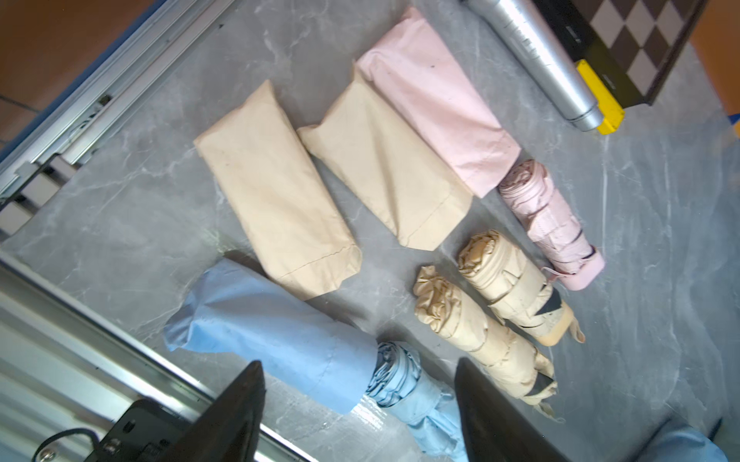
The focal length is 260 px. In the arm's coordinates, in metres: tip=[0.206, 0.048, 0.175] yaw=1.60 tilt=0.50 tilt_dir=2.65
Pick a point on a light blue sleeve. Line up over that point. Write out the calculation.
Light blue sleeve: pixel (240, 315)
Where the gripper would land: (320, 279)
Gap right in the image ≈ -0.063 m
Gap up in the image ≈ -0.016 m
Image right, in the arm's axes = (cos(yaw), sin(yaw)) = (cos(1.60), sin(1.60)) = (-0.029, 1.000)
Image up, in the arm's axes = (-sin(yaw), cos(yaw)) = (-1.000, -0.029)
Move = gap right × image right + gap up × image up = -0.063 × (-0.029, 1.000) + (-0.016) × (-1.000, -0.029) = (0.018, -0.063) m
Goal = tip + move = (0.206, 0.048) + (0.018, -0.063) = (0.224, -0.015) m
Length of the move = √(0.018² + (-0.063)²) = 0.066 m
Lined up to begin with (within 0.02 m)? 0.066 ≥ 0.02, so no
